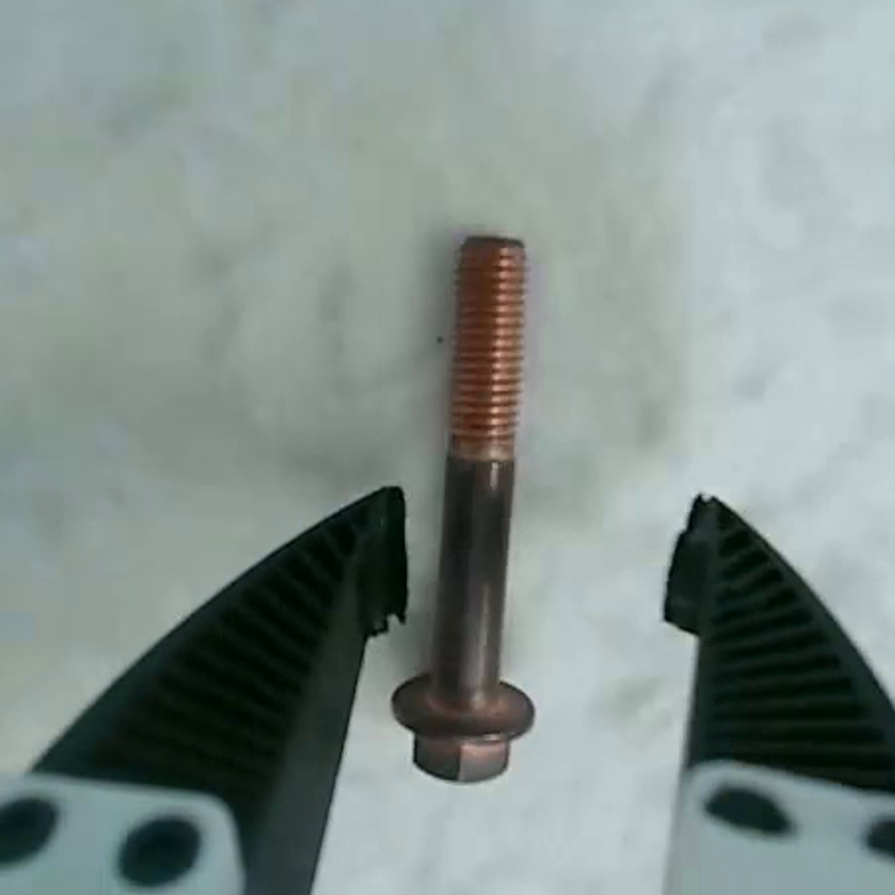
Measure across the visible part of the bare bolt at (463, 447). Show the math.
Actual size ≈ 7.8 cm
Edges: (463, 243), (463, 780)
Size in pixels = 780 - 243 = 537 px
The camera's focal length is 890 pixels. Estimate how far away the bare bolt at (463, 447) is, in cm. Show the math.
Distance = focal length × actual size / size in pixels = 890 × 7.8 / 537 = 12.9 cm
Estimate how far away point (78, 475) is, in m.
0.13
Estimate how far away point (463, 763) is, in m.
0.13
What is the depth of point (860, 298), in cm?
14.0
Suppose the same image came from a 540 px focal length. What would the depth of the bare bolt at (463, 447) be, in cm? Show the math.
Distance = focal length × actual size / size in pixels = 540 × 7.8 / 537 = 7.8 cm
